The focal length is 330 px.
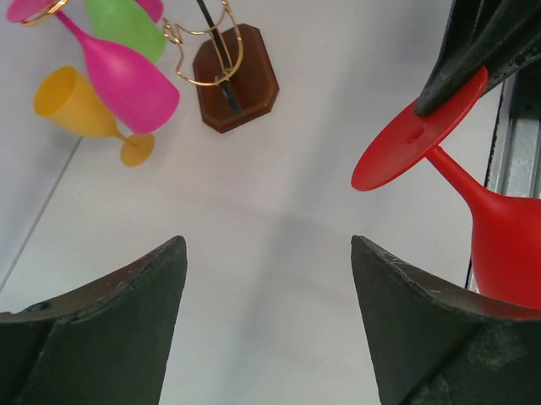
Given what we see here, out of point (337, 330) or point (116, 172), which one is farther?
point (116, 172)

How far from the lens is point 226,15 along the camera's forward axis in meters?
0.645

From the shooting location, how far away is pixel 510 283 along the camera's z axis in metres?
0.153

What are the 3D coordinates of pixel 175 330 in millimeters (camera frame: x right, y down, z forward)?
(-132, 173, 443)

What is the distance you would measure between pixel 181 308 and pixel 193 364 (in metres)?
0.075

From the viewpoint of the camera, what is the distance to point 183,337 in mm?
436

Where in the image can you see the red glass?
(439, 152)

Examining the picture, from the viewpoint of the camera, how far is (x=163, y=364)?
11.6 centimetres

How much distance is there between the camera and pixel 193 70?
60.8cm

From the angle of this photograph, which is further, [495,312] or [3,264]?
[3,264]

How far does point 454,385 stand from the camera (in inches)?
2.73

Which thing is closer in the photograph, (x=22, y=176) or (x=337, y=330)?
(x=337, y=330)

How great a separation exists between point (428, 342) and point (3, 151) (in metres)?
0.731

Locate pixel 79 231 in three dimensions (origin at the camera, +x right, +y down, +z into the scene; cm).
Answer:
(-34.0, 5.0, 57.4)

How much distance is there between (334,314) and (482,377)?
33.6cm

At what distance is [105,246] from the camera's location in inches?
21.29

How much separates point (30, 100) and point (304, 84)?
0.505m

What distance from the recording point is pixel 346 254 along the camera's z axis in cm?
40.0
